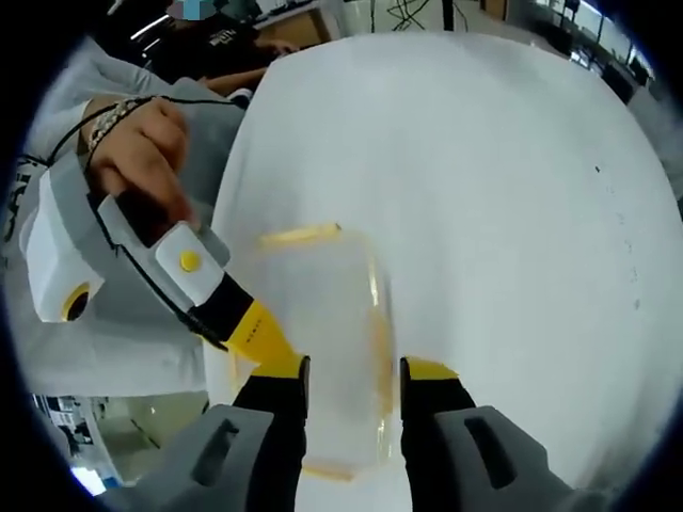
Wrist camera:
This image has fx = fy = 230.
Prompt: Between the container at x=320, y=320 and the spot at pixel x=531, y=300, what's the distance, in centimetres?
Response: around 20 cm

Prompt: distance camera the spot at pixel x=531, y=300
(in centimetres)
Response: around 16 cm

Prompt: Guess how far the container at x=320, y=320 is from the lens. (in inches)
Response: around 8 in

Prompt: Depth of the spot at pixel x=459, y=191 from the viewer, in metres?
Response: around 0.20 m

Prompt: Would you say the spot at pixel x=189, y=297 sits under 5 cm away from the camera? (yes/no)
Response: no

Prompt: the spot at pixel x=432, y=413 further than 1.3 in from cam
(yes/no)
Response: yes

